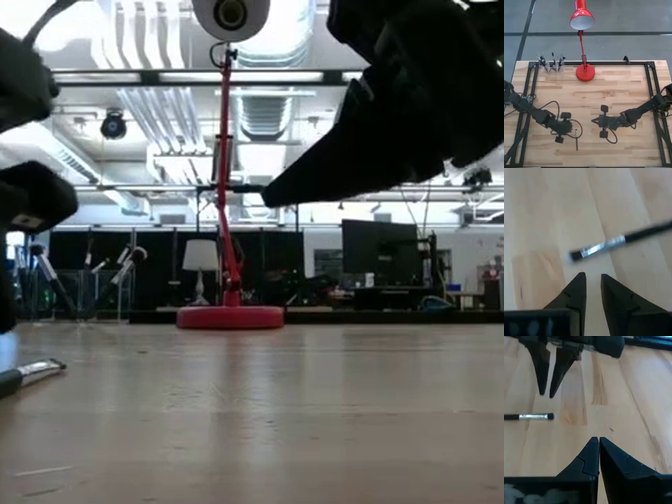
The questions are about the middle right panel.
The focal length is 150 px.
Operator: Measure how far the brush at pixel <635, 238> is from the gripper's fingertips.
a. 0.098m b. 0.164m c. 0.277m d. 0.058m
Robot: d
